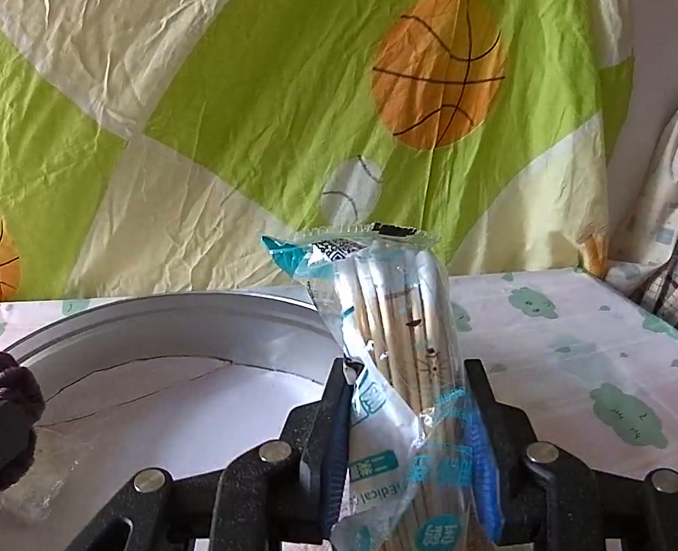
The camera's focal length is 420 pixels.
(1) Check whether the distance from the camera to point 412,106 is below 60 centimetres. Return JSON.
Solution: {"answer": true}
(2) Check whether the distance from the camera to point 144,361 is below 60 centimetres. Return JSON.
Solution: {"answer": true}
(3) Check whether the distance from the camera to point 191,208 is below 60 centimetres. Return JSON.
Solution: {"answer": true}
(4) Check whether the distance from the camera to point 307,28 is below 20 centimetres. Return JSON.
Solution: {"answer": false}
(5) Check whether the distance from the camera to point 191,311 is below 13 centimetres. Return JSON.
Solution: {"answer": false}
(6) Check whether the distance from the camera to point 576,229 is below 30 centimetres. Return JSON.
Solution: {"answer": false}
